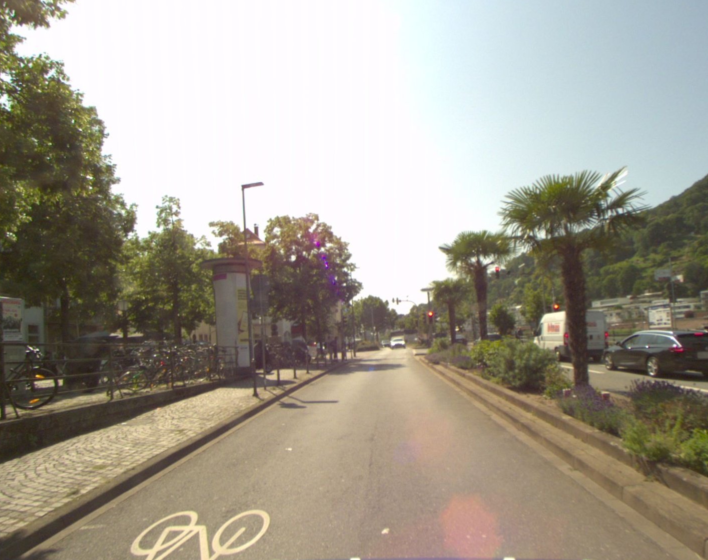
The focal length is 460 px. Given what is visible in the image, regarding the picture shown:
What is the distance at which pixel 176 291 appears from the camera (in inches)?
931

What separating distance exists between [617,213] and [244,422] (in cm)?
757

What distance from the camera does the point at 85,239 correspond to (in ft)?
54.1

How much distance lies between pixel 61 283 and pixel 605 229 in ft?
52.2

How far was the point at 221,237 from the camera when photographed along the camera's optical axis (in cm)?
3204

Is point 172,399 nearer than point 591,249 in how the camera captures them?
No

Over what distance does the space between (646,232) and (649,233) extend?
0.50 feet

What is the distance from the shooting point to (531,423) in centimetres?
695

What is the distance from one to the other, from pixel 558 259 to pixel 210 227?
28.8 m

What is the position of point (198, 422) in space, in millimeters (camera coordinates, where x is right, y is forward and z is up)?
(-2922, 8331, -2683)

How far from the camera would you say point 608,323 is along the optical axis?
20761 millimetres

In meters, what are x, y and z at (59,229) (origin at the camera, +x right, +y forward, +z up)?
(-9.65, 15.20, 1.60)

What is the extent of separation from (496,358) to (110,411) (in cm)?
886

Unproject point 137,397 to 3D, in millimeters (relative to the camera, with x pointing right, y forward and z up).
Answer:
(-4837, 9933, -2626)

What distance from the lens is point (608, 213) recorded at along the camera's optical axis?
7156mm

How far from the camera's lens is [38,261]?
14.5 meters

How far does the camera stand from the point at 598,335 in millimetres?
20837

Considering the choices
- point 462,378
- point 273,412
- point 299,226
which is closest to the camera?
point 273,412

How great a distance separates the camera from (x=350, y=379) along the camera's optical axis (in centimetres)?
1629

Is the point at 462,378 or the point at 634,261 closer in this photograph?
the point at 634,261

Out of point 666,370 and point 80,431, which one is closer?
point 80,431

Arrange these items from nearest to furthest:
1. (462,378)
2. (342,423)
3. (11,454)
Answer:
(11,454)
(342,423)
(462,378)

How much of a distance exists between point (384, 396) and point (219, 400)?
427 cm
